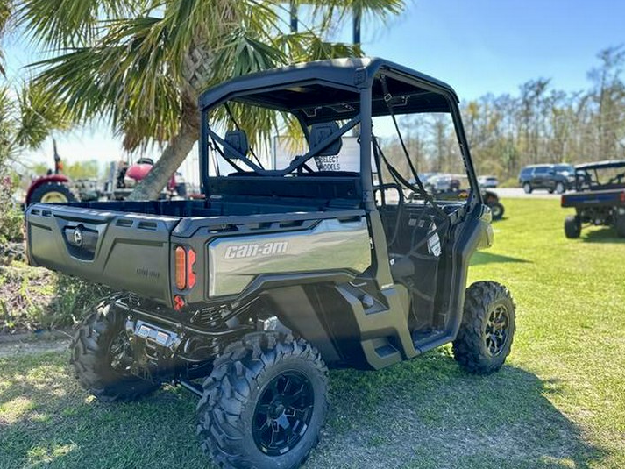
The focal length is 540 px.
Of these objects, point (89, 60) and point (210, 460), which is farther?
point (89, 60)

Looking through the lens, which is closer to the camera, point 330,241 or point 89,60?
point 330,241

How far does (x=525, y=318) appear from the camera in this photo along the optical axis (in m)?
5.35

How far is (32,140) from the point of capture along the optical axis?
772cm

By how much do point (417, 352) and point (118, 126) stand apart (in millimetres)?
4082

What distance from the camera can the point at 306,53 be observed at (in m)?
6.22

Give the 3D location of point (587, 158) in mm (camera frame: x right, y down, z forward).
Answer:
(20948, -5797, 41721)

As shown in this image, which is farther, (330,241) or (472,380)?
(472,380)

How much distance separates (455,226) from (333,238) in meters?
1.32

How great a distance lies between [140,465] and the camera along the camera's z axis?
2.60 meters

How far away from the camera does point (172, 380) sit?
2.97 metres

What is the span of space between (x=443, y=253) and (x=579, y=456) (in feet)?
4.43

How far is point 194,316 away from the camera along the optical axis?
2.68m

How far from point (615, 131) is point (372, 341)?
42441 mm

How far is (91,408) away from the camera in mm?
3213

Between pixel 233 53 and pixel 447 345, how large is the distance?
3.31 meters

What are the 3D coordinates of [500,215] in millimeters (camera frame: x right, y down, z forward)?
(5568, -566, 16101)

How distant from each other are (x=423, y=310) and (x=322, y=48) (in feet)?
12.1

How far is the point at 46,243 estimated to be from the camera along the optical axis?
9.28 feet

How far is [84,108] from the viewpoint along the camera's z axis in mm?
5306

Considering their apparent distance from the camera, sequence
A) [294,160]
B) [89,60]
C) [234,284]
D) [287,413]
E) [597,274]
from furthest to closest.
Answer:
[597,274] > [89,60] > [294,160] > [287,413] > [234,284]

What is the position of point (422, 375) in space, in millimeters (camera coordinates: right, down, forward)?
(782, 1002, 3820)

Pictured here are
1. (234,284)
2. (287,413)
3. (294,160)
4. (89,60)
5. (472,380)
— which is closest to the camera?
(234,284)
